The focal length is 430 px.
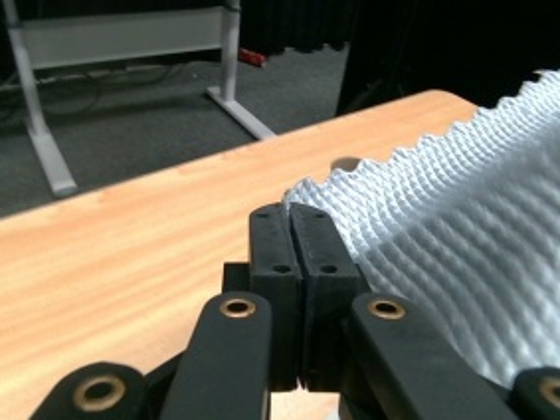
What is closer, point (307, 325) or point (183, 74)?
point (307, 325)

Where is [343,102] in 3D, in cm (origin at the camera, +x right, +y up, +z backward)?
(21.3, 36.9, -150.3)

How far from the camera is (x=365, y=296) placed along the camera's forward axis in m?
0.075

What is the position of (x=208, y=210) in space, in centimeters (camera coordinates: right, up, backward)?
(-5.8, -0.1, -34.1)

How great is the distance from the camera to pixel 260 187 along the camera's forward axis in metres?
0.375

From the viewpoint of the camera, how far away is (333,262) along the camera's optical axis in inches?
3.26

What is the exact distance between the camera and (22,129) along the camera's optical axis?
1441 mm

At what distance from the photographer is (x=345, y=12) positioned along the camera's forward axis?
7.796ft

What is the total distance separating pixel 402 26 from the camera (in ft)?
4.335

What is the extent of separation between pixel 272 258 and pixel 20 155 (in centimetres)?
152.1

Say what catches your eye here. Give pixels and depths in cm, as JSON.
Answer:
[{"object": "cloth", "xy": [507, 246], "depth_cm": 10.5}]

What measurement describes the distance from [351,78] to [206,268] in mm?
1284

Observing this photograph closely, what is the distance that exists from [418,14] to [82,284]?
4.317 feet

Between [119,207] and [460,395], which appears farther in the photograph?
[119,207]

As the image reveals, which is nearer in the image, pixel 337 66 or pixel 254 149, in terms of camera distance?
pixel 254 149

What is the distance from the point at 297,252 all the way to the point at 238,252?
0.742 ft

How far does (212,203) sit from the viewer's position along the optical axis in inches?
13.74

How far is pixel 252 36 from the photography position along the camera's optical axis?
2115 mm
